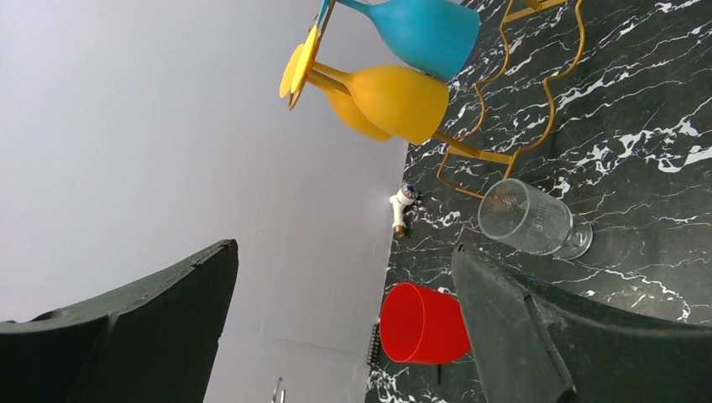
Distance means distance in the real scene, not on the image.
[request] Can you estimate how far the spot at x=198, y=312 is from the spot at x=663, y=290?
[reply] ~402 mm.
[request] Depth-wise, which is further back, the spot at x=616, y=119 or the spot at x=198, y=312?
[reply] The spot at x=616, y=119.
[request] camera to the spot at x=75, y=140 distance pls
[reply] ~560 mm.
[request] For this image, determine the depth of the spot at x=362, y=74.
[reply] ~410 mm.
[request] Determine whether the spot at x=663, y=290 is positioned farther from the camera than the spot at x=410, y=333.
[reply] No.
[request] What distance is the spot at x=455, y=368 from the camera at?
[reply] ~517 mm.
